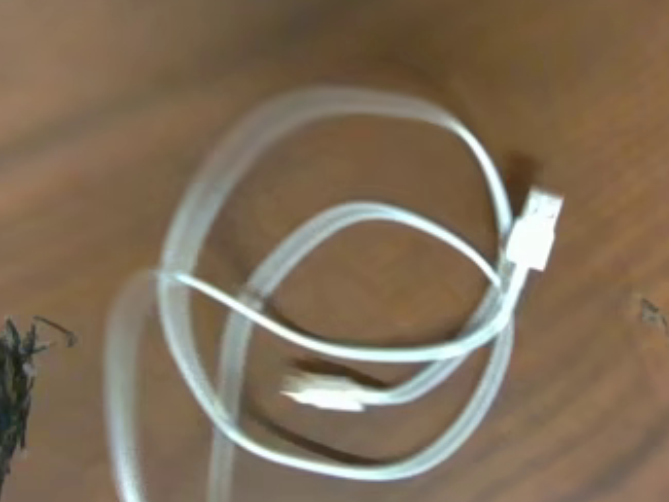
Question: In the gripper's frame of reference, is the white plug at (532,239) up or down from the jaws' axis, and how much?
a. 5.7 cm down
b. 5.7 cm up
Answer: a.

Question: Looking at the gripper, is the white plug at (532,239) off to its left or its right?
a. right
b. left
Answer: a.

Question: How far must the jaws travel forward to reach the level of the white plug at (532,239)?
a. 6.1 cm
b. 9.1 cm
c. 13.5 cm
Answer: c.

